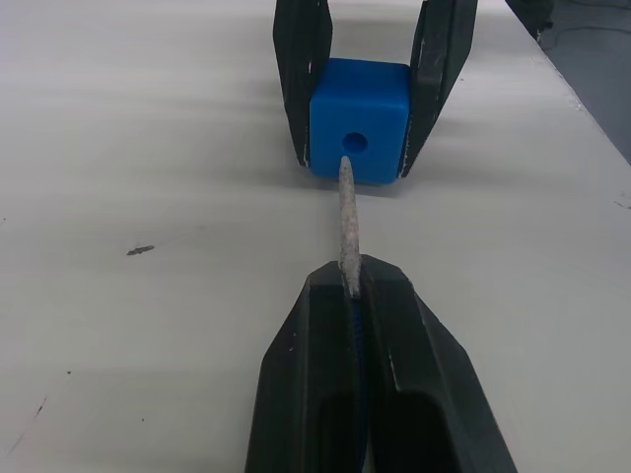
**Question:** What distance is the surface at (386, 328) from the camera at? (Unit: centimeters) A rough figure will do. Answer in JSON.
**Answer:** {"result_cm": 7}

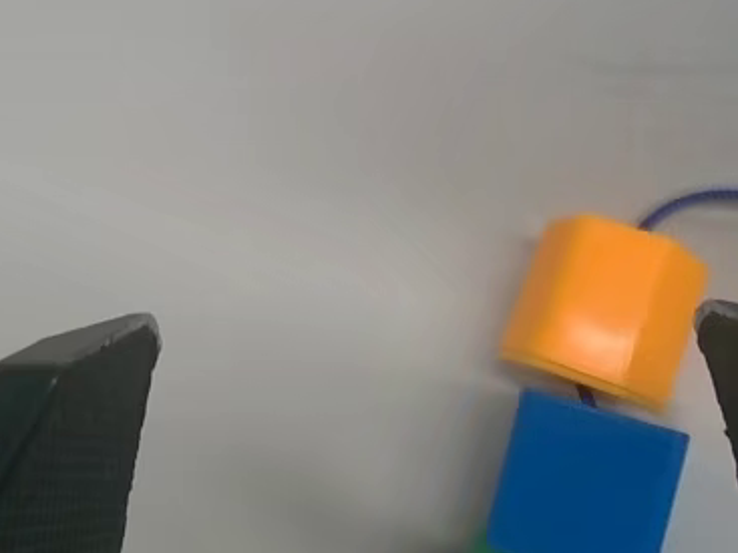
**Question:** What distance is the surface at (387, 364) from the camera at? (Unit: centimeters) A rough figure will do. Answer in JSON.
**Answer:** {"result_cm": 21}

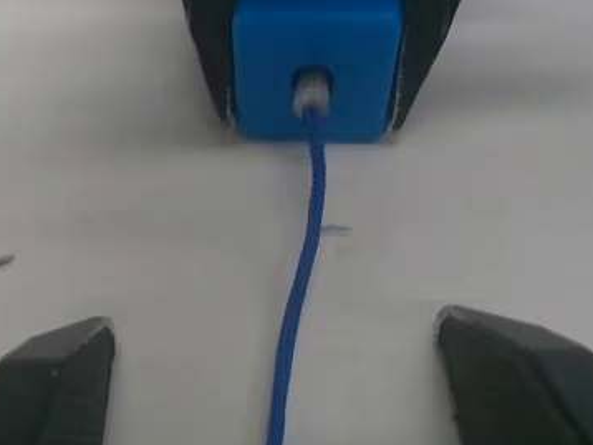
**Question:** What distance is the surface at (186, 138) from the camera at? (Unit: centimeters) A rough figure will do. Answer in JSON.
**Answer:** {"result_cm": 13}

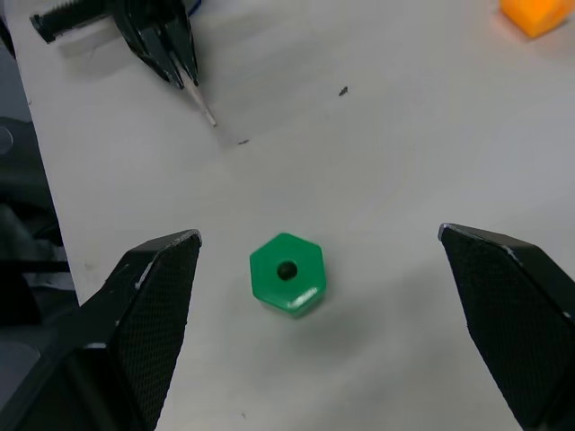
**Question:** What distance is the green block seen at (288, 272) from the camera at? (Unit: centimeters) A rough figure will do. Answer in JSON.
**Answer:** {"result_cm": 15}

